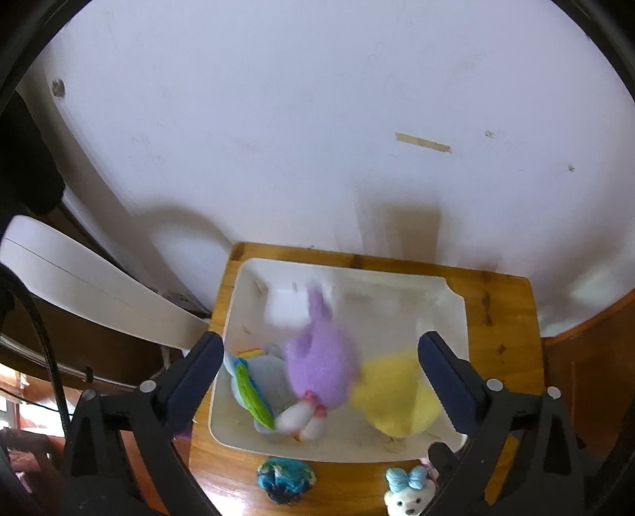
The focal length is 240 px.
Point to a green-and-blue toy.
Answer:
[250,391]

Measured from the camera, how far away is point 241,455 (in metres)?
0.27

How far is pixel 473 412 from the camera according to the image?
61mm

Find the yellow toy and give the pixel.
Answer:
(393,391)

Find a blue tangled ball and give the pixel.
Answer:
(284, 478)

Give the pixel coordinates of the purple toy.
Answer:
[322,367]

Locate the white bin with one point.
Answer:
(453, 302)

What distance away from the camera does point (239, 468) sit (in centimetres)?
25.5
